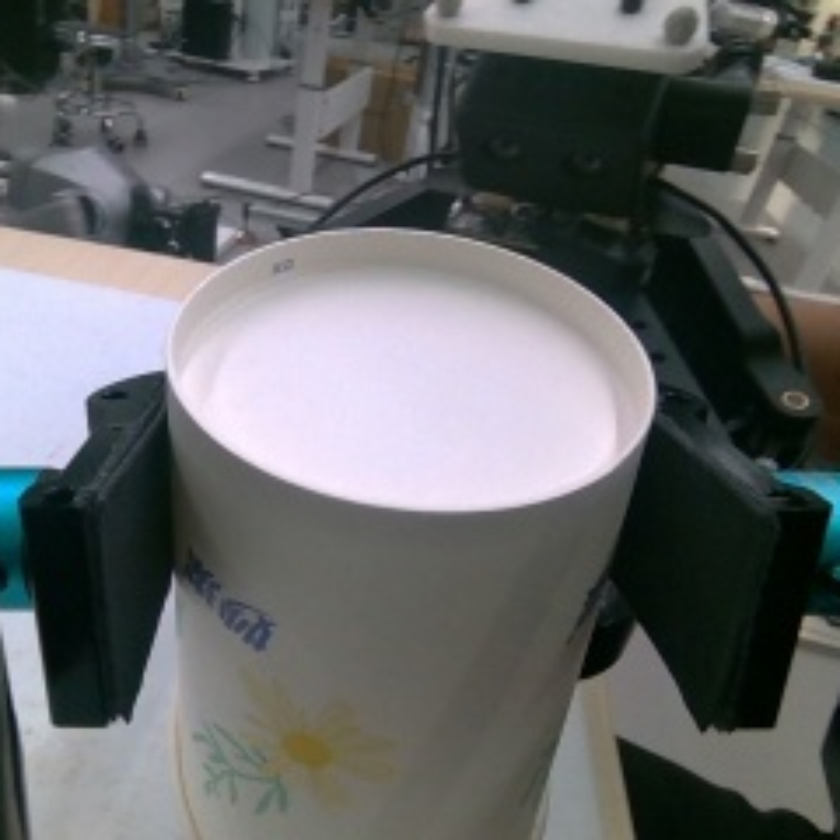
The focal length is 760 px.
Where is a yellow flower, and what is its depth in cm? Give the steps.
Position in the image: (316, 747)
Edge pixels: (257, 707), (379, 782)
Apparent span = √((379 - 257)² + (782 - 707)²) = 143 px
Real span ≈ 1.7 cm
Depth = focal length × real span / apparent span = 760 × 1.7 / 143 = 9.0 cm
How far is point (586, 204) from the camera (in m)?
0.172
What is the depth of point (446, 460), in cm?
7.9
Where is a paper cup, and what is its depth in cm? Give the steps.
Position in the image: (414, 383)
Edge pixels: (180, 535), (614, 535)
Apparent span = 614 - 180 = 434 px
Real span ≈ 4.8 cm
Depth = focal length × real span / apparent span = 760 × 4.8 / 434 = 8.4 cm
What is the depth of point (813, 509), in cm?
7.1
